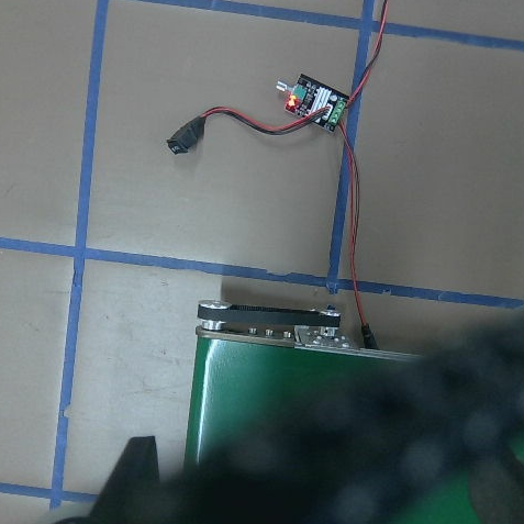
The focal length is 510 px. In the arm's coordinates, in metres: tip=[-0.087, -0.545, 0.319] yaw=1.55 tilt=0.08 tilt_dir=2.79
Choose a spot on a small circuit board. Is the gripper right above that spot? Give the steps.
Small circuit board: pixel (315, 102)
Going straight down, the gripper lands at: (308, 445)
Gap right in the image ≈ 0.040 m
Gap up in the image ≈ 0.191 m
Image right, in the arm's axes = (cos(yaw), sin(yaw)) = (cos(1.55), sin(1.55)) = (0.021, 1.000)
Image up, in the arm's axes = (-sin(yaw), cos(yaw)) = (-1.000, 0.021)
Move = gap right × image right + gap up × image up = 0.040 × (0.021, 1.000) + 0.191 × (-1.000, 0.021) = (-0.190, 0.044) m
New position = tip + move = (-0.087, -0.545) + (-0.190, 0.044) = (-0.277, -0.501) m
Length of the move = √((-0.190)² + 0.044²) = 0.195 m
Lined up (within 0.02 m)? 0.195 ≥ 0.02, so no
